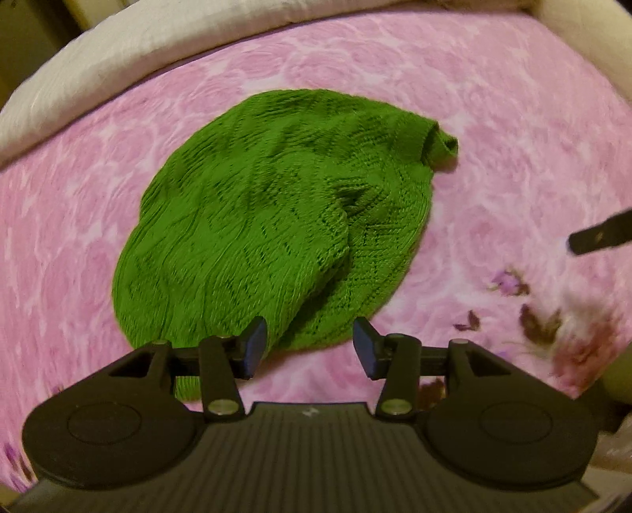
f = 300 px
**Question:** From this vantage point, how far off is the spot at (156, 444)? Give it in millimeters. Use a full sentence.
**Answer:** From where the picture was taken, the spot at (156, 444) is about 44 mm away.

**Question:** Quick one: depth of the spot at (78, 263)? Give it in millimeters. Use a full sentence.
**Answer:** The depth of the spot at (78, 263) is 367 mm.

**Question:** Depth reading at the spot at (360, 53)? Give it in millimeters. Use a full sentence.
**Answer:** The spot at (360, 53) lies at roughly 468 mm from the camera.

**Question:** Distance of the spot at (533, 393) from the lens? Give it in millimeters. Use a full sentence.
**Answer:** The camera sees the spot at (533, 393) at a depth of 53 mm.

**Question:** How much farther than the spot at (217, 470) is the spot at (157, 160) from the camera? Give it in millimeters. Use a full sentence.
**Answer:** The offset in depth of the spot at (157, 160) relative to the spot at (217, 470) is 383 mm.

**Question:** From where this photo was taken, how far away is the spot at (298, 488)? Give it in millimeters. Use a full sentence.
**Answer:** The distance from the camera to the spot at (298, 488) comes out to 38 mm.

